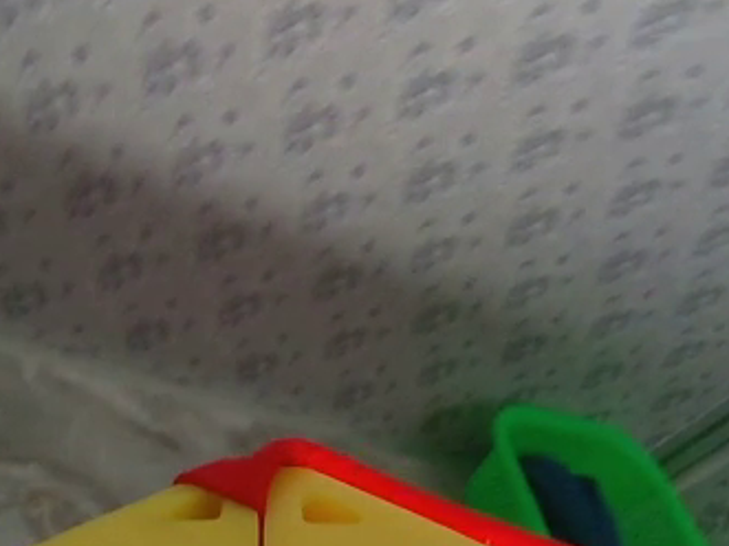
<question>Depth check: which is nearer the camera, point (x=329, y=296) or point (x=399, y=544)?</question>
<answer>point (x=399, y=544)</answer>
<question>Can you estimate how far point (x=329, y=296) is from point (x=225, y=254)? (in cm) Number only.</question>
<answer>11.0</answer>
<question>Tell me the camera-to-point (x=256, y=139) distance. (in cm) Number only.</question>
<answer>62.8</answer>
